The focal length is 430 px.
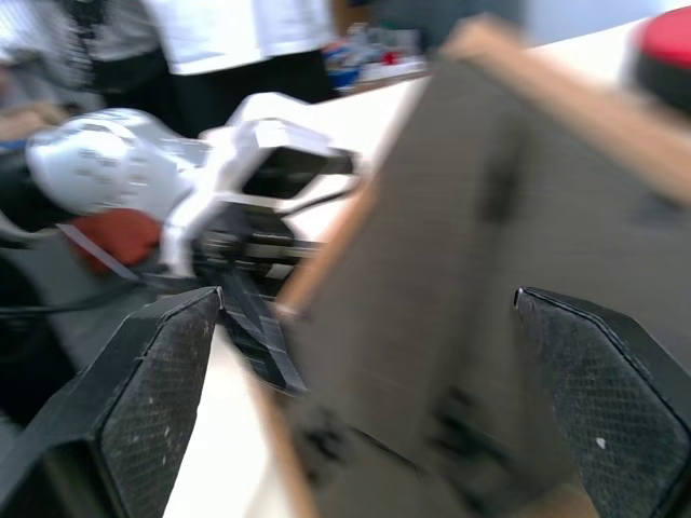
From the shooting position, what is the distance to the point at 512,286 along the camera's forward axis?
0.11 m

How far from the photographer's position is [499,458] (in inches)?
4.46

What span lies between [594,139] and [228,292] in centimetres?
14.0

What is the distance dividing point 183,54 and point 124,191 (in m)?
0.73

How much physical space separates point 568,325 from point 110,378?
7.9 centimetres

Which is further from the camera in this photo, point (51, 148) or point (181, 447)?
point (51, 148)

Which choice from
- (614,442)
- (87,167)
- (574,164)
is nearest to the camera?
(614,442)

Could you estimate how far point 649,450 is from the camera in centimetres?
6.0

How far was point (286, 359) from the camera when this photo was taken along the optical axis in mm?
146

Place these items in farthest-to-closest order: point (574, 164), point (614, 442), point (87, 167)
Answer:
point (87, 167) > point (574, 164) > point (614, 442)

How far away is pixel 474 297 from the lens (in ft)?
0.37

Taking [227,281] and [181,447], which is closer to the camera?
[181,447]

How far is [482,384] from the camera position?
11.4 cm

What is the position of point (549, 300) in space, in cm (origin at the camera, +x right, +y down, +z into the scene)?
(4.3, 0.9, 8.7)

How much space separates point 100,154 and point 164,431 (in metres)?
0.23

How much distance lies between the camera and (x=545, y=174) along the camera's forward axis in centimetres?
9.8

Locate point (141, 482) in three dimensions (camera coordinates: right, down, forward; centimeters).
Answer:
(-2.9, 3.3, 6.3)

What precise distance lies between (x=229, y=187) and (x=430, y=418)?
0.427 feet

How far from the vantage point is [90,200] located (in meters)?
0.26

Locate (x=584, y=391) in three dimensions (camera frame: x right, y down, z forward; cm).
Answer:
(4.4, 2.4, 7.5)

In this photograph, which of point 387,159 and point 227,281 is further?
point 227,281

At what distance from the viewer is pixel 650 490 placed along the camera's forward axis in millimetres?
61

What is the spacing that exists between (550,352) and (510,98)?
0.06m
